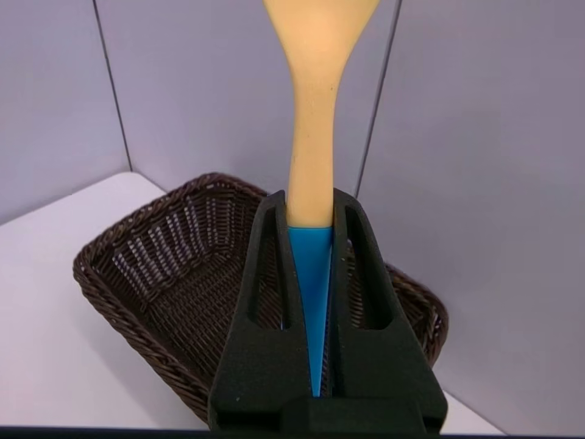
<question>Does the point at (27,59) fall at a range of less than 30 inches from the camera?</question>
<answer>Yes.</answer>
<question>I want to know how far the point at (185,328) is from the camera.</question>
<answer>16 inches.</answer>
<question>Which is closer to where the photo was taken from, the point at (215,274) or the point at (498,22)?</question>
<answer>The point at (498,22).</answer>
